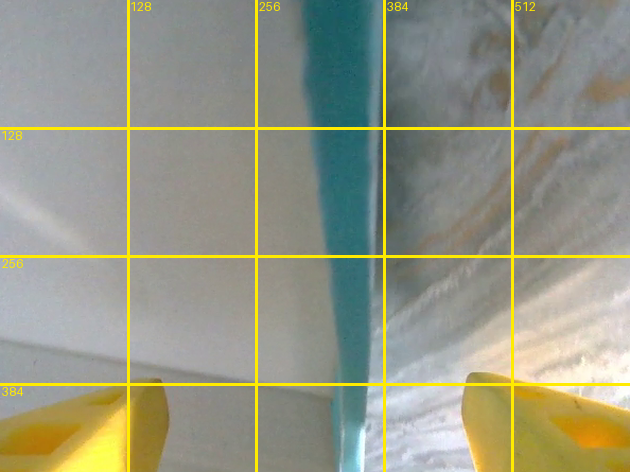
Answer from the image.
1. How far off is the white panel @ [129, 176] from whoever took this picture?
3.1 inches
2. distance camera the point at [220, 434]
5.3 inches
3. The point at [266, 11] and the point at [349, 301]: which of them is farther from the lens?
the point at [349, 301]
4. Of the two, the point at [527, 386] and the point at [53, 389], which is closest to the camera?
the point at [527, 386]
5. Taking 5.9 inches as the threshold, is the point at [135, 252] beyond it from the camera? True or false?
false
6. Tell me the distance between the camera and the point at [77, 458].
2.4 inches
